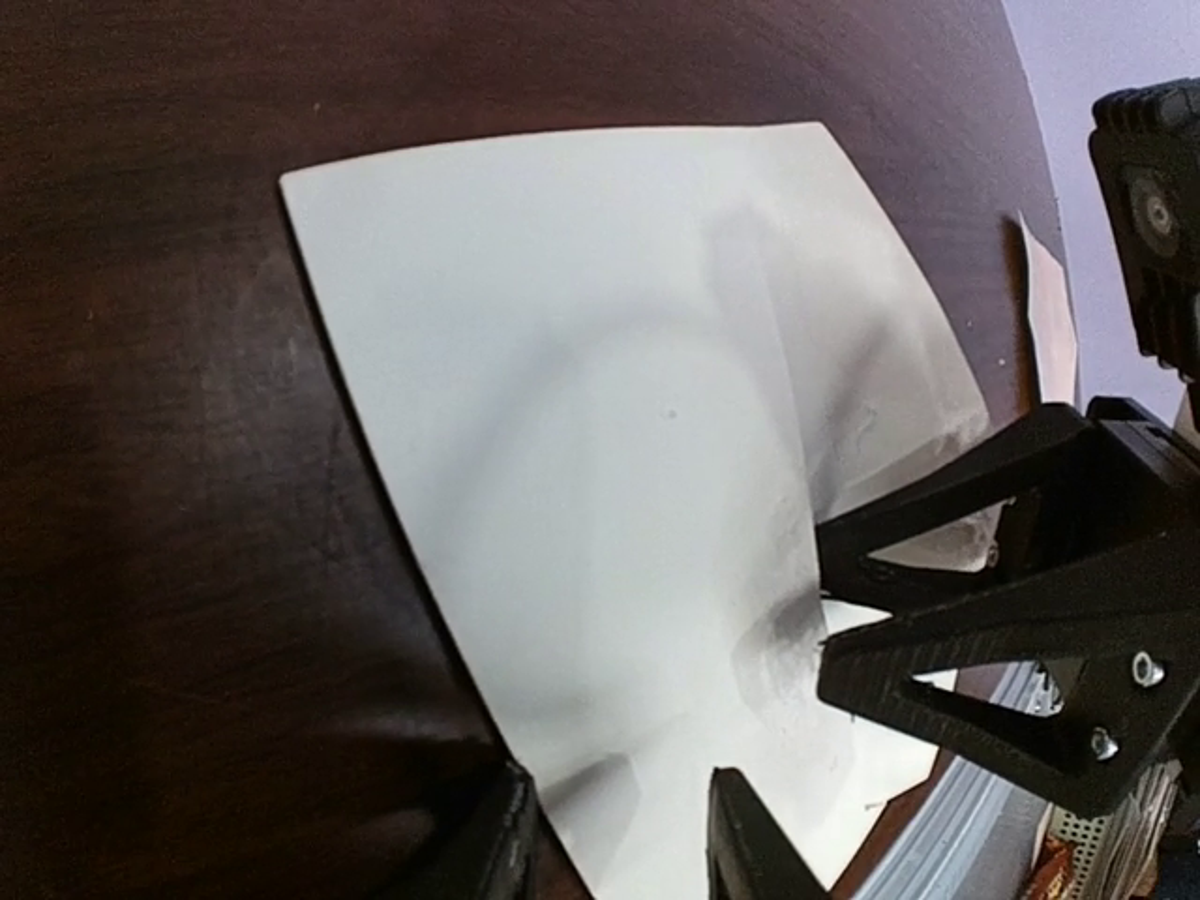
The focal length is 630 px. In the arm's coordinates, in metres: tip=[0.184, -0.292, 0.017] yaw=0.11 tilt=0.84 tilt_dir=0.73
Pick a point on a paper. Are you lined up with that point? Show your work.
Paper: pixel (602, 336)
Spot straight below the gripper: (583, 775)
Gap right in the image ≈ 0.003 m
Gap up in the image ≈ 0.075 m
Image right, in the arm's axes = (cos(yaw), sin(yaw)) = (cos(0.11), sin(0.11)) = (0.994, 0.110)
Image up, in the arm's axes = (-sin(yaw), cos(yaw)) = (-0.110, 0.994)
Move = gap right · image right + gap up · image up = 0.003 · (0.994, 0.110) + 0.075 · (-0.110, 0.994) = (-0.005, 0.075) m
Target = tip + move = (0.184, -0.292) + (-0.005, 0.075) = (0.179, -0.217) m
Length of the move = √((-0.005)² + 0.075²) = 0.075 m
Lined up (within 0.02 m)? 0.075 ≥ 0.02, so no
